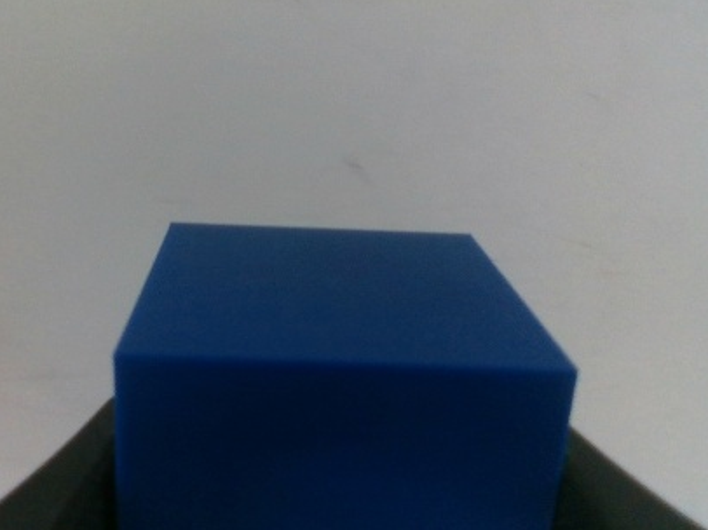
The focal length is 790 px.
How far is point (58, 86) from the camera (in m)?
0.246
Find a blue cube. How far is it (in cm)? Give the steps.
Location: (347, 375)
Endpoints: (117, 393), (572, 393)
Size in the image = 572 - 117 = 455 px
True size: about 5.4 cm
Depth = focal length * true size / size in the image = 790 * 5.4 / 455 = 9.4 cm
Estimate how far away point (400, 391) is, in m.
0.093
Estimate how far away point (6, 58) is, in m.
0.245
